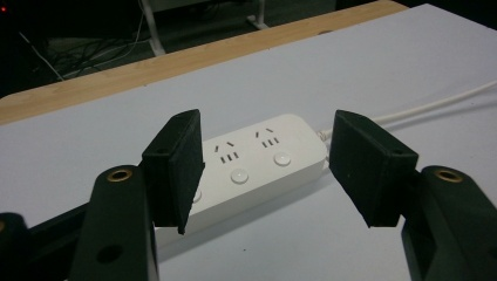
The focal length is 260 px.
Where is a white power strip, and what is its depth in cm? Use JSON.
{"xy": [264, 159], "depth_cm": 22.7}
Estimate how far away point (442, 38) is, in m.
0.455
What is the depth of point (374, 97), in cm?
34.0
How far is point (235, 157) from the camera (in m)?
0.229
